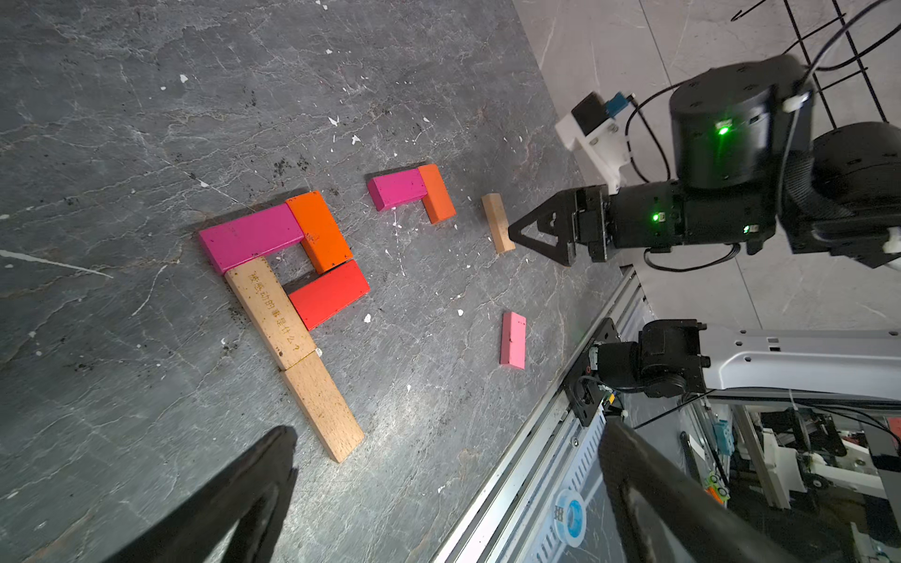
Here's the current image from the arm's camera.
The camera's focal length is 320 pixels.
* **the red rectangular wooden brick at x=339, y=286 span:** 5.6 centimeters
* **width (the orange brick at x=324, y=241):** 2.7 centimeters
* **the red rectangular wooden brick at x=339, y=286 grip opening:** 2.9 centimeters
